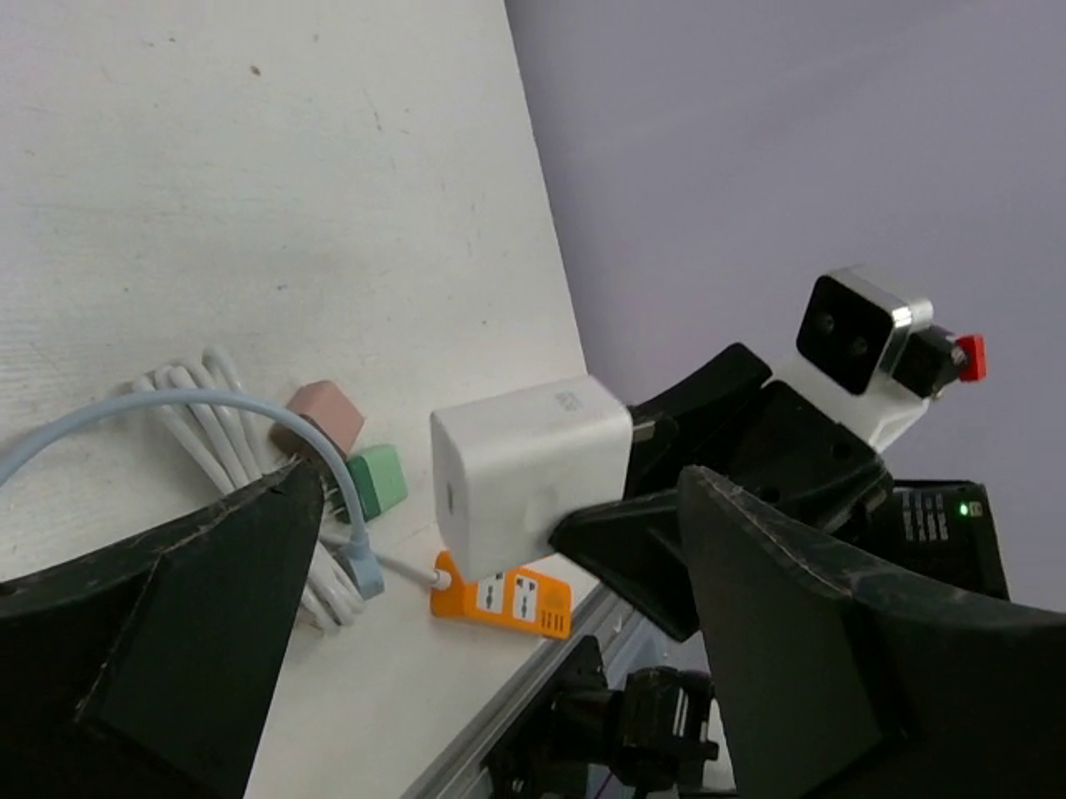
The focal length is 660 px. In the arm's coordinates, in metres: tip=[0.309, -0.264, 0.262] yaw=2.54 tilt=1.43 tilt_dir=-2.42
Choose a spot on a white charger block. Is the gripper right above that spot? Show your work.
White charger block: pixel (530, 456)
Where the gripper would land: (1, 563)
Gap right in the picture ≈ 0.033 m
Gap up in the picture ≈ 0.016 m
Picture right, in the arm's axes = (cos(yaw), sin(yaw)) = (cos(2.54), sin(2.54)) = (-0.824, 0.566)
Picture up, in the arm's axes = (-sin(yaw), cos(yaw)) = (-0.566, -0.824)
Move = gap right * picture right + gap up * picture up = 0.033 * (-0.824, 0.566) + 0.016 * (-0.566, -0.824) = (-0.036, 0.005) m
New position = tip + move = (0.309, -0.264) + (-0.036, 0.005) = (0.273, -0.259) m
Distance to move = sqrt((-0.036)^2 + 0.005^2) = 0.036 m
Lined up (within 0.02 m)? 0.036 >= 0.02, so no
